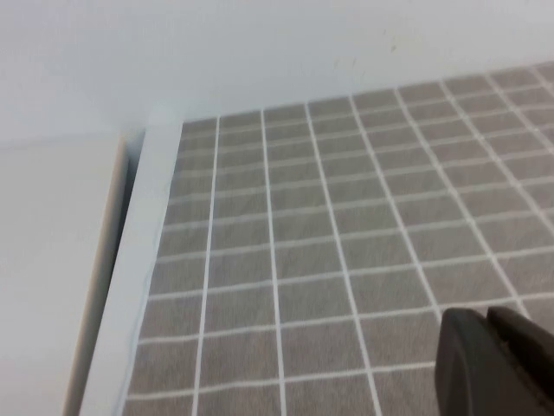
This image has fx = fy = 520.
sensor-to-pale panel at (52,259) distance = 415 mm
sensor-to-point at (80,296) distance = 377 mm
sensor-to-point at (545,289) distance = 324 mm
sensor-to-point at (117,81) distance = 551 mm
